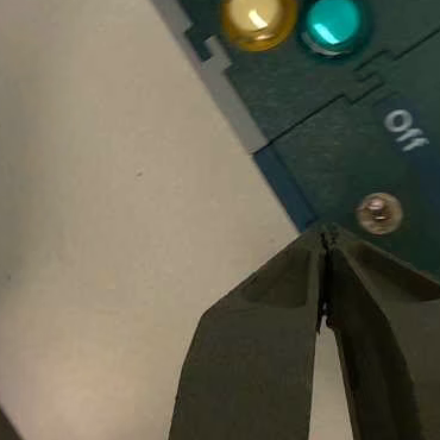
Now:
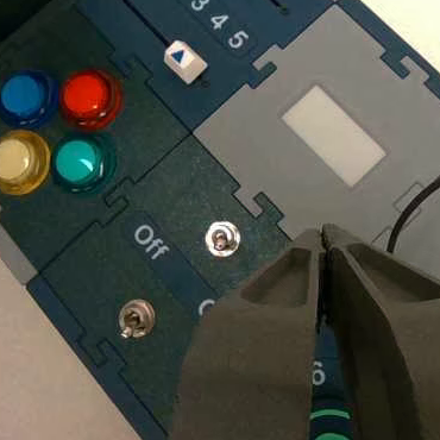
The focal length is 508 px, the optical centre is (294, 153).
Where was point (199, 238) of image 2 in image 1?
out of view
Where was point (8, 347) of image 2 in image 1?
[180, 213]
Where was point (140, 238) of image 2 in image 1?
[393, 124]
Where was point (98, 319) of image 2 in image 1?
[332, 205]
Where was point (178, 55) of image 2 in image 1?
out of view
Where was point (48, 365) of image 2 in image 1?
[219, 238]
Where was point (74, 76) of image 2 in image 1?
out of view
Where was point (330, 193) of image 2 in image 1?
out of view
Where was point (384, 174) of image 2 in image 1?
out of view
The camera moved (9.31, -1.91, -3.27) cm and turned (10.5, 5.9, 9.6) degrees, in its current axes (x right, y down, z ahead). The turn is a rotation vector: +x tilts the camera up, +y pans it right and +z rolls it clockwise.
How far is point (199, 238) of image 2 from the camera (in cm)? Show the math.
In image 1: out of view, so can't triangulate
Depth by eye ≈ 24.0 cm
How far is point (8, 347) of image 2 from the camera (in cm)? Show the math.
In image 1: (180, 213)
Lens distortion: small
Without the rotation = (180, 213) rotated by (-10.5, -5.9, -9.6) degrees = (138, 338)
Disparity in x = 138 − 8 = 130 px
Pixels from centre = 138 − 294 = -156 px
Depth = (focal length × move right − pixels from centre × move ahead) ÷ disparity = (508 × 9.31 − (-156) × (-3.27)) ÷ 130 = (4729.48 − 510.12) ÷ 130 = 4219.36 ÷ 130 = 32.5 cm
